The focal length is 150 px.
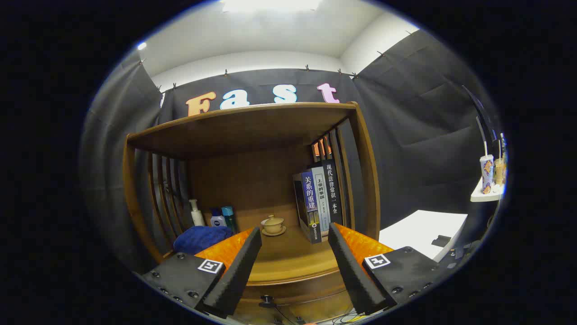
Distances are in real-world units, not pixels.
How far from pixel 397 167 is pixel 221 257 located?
1.29 meters

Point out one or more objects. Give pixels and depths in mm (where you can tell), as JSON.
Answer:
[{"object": "white table", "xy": [421, 228]}, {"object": "saucer", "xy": [275, 233], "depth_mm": 484}, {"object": "blue cloth", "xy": [200, 238], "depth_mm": 341}, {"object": "pump bottle", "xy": [196, 213], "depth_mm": 465}, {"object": "small dark knob", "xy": [267, 299]}, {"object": "countertop", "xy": [288, 264], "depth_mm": 290}]

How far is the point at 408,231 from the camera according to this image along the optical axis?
1.592 feet

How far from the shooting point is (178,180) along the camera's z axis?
452mm

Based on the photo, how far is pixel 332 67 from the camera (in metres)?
1.19

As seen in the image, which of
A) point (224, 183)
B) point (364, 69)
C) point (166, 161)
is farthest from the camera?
point (364, 69)

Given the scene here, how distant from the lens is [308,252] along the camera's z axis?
1.127ft

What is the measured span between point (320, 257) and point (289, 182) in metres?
0.37

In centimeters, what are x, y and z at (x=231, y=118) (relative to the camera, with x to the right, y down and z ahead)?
(-12.8, -12.1, 27.5)

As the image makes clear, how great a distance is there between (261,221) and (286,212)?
11.5 cm

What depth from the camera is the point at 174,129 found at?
0.25 metres

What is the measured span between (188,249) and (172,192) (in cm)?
23.3

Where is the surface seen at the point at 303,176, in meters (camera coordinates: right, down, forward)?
(0.030, 0.025, 0.406)

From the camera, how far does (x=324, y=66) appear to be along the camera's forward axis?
45.69 inches

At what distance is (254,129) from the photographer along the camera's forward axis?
37.0 centimetres

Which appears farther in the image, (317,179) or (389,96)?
(389,96)

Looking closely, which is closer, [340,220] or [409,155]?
[340,220]

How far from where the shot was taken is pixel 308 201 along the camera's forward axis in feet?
1.29
